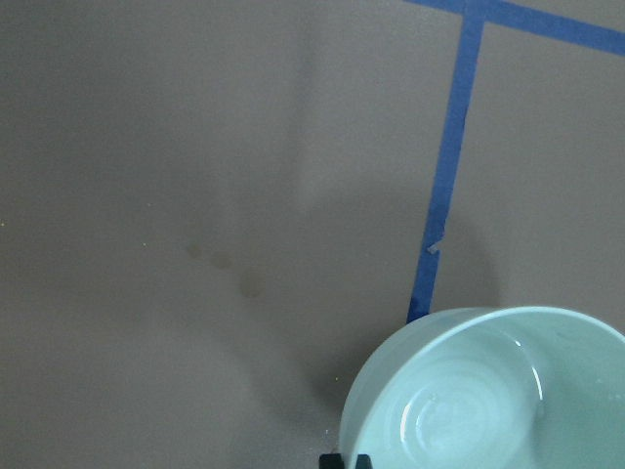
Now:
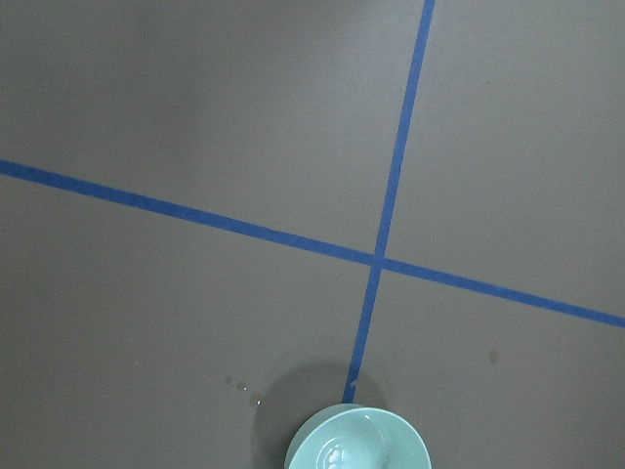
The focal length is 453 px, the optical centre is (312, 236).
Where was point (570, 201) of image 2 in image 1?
out of view
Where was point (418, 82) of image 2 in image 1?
out of view
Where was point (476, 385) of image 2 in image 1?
[572, 168]
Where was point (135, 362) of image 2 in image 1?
out of view
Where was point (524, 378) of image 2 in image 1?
out of view
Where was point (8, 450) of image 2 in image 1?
out of view
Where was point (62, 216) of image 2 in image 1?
out of view
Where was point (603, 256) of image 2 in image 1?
out of view
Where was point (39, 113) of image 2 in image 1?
out of view
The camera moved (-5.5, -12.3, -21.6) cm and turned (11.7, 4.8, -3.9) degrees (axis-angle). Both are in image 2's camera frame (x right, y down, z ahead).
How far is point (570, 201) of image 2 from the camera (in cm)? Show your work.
Match in image 1: out of view, so can't triangulate
Depth ≈ 46.7 cm
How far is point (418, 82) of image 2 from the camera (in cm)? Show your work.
Match in image 1: out of view, so can't triangulate
Depth ≈ 42.5 cm
